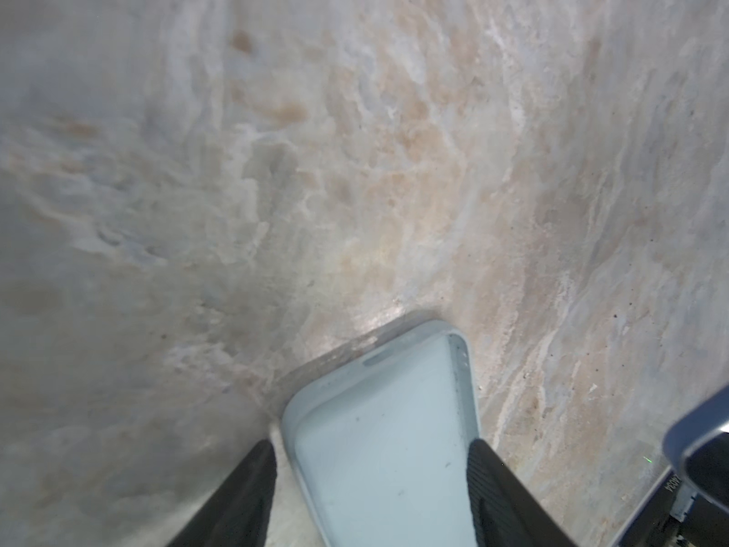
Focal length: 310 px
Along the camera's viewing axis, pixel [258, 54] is 0.078 m out.
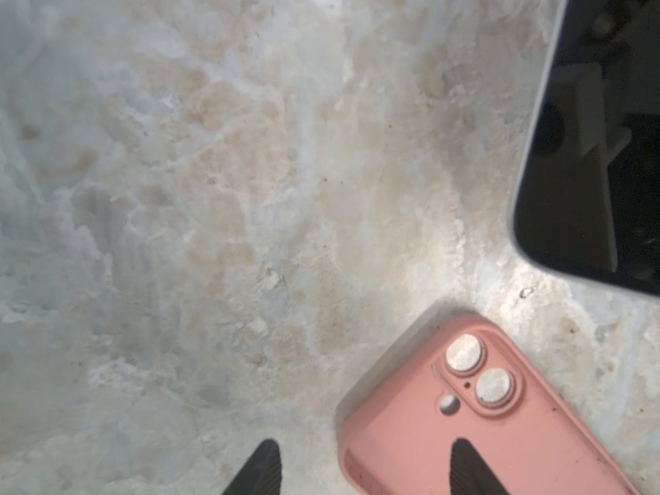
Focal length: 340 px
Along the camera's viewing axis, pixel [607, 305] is 0.117 m out.
